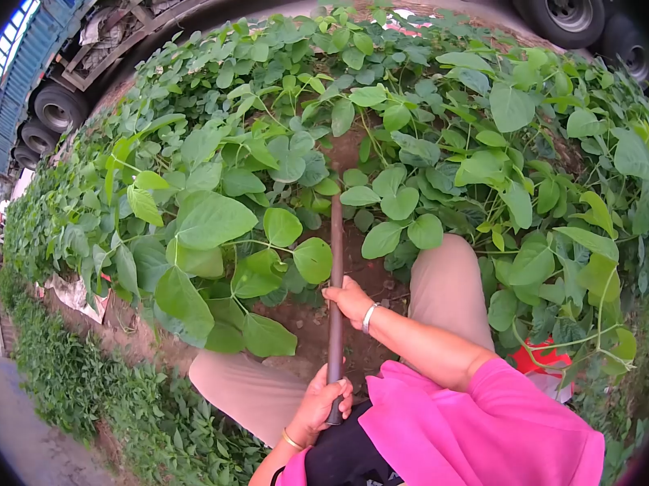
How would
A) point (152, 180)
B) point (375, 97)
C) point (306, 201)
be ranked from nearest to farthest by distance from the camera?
point (152, 180), point (375, 97), point (306, 201)

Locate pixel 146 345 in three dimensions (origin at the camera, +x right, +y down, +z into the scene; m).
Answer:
(-0.882, 0.511, 0.935)

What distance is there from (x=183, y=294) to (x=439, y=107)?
0.77m

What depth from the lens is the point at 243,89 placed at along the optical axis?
22.48 inches

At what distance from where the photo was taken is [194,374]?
38.2 cm

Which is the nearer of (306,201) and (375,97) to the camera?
(375,97)

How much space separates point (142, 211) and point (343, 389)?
1.189ft

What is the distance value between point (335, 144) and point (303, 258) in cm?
80.9

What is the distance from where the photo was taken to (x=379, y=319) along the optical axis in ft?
1.21

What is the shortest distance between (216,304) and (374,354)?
0.58 meters

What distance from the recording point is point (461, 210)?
16.70 inches

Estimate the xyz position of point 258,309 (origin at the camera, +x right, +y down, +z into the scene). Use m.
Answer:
(-0.237, 0.241, 0.865)

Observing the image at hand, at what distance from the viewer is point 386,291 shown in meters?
0.78

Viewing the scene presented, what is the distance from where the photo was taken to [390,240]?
395 millimetres

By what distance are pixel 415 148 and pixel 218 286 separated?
1.498 ft

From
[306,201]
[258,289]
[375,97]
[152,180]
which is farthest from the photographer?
[306,201]

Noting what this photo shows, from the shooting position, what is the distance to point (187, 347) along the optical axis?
88.7 centimetres

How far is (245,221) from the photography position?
29.1 centimetres

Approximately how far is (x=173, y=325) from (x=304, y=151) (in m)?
0.41

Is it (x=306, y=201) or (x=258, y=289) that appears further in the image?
(x=306, y=201)

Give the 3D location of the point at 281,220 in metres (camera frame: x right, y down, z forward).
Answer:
(-0.059, -0.030, 0.337)

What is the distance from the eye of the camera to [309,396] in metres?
0.33

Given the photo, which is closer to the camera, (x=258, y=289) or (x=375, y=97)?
(x=258, y=289)
